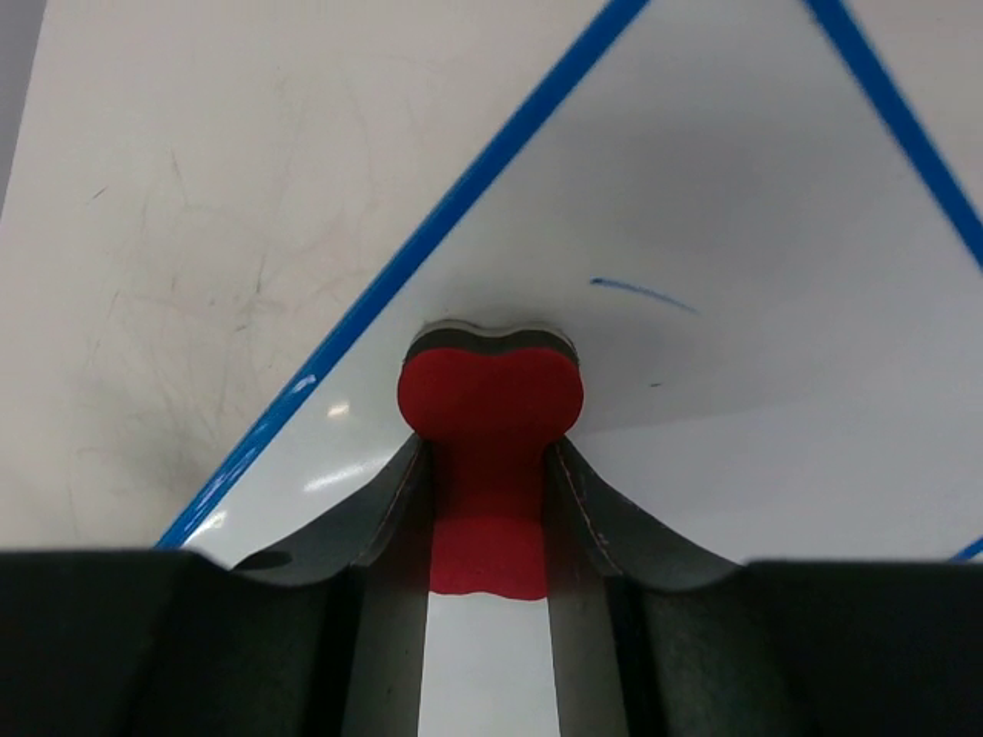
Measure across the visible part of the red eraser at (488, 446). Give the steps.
Real size ~ 6.2 cm
Opposite edges: (486, 592), (491, 338)
Size in the image = sqrt((491 - 486)**2 + (592 - 338)**2) = 254 px
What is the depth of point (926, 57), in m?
0.232
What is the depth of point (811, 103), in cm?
24.6
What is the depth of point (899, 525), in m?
0.233
